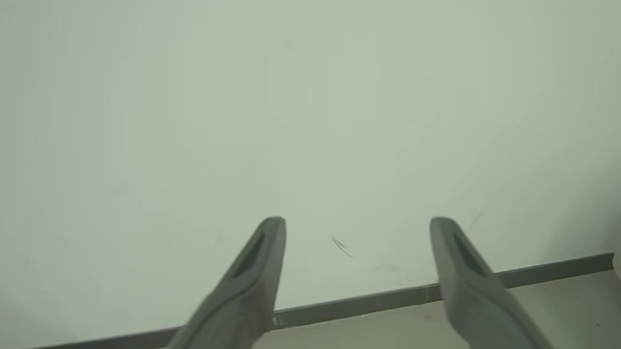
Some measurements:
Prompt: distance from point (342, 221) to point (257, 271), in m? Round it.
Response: 0.55 m

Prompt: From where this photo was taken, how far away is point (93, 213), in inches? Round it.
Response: 25 in

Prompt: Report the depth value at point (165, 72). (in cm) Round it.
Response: 53 cm

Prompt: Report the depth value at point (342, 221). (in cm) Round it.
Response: 63 cm

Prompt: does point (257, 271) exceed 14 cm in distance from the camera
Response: no

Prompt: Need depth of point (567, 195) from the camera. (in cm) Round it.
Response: 60 cm

